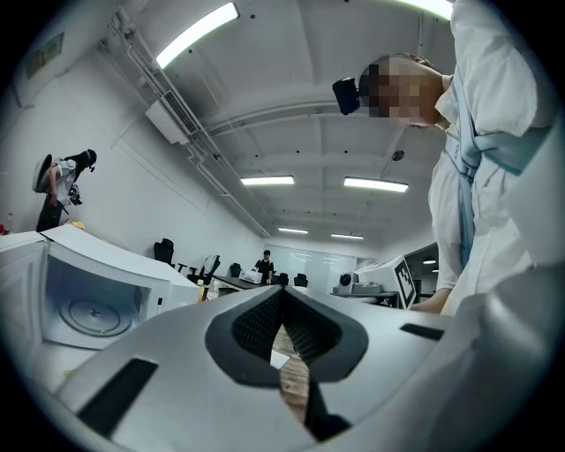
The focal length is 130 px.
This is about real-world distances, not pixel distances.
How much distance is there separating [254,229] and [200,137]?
4.258 meters

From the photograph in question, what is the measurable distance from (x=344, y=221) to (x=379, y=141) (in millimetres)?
3476

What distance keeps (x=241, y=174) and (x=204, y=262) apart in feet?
9.098

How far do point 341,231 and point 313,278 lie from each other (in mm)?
2339

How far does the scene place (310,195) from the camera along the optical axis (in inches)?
163.77

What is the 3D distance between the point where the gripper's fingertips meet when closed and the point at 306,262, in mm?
5673

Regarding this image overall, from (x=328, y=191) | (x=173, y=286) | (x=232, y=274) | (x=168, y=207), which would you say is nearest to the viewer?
(x=173, y=286)

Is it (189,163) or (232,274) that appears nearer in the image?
(189,163)

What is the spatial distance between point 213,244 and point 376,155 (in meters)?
4.711

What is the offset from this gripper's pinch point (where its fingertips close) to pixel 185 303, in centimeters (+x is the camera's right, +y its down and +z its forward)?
(-29.2, 18.1, 19.4)

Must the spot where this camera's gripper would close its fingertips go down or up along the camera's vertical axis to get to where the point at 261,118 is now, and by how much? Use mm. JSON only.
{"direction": "up", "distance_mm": 1930}

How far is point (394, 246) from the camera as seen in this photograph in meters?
4.048

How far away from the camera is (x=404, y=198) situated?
3016 mm

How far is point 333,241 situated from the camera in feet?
18.137

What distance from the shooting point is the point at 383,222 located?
15.315ft

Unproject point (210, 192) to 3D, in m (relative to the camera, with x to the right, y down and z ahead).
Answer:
(-2.024, -0.849, 3.418)

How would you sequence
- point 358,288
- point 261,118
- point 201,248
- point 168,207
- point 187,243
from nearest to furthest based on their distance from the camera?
point 358,288 < point 261,118 < point 168,207 < point 187,243 < point 201,248

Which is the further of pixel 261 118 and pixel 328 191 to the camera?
pixel 328 191

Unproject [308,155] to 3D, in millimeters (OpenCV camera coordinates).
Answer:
(567, -1497, 2745)

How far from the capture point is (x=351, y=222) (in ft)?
16.492

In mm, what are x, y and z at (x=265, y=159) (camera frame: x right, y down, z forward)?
(-431, -1564, 3061)

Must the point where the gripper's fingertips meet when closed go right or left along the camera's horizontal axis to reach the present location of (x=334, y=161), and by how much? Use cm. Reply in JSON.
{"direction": "right", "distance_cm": 111.3}

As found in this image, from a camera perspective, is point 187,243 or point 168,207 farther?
point 187,243

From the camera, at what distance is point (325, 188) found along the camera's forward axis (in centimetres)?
367.7

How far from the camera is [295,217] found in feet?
18.566

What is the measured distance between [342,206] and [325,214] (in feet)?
3.169

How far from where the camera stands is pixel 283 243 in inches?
236.12
